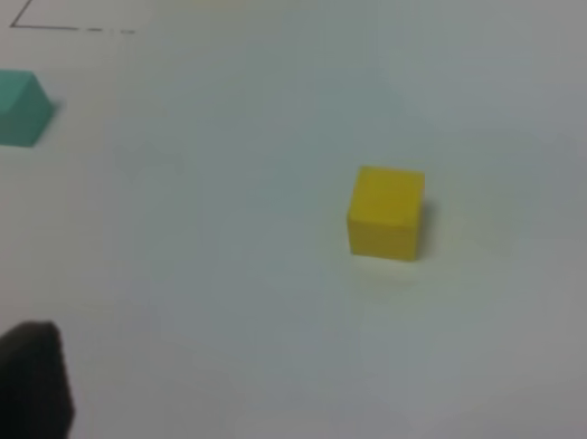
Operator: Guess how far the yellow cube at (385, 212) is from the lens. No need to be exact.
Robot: 39 cm or so.
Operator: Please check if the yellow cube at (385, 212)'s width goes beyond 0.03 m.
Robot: Yes
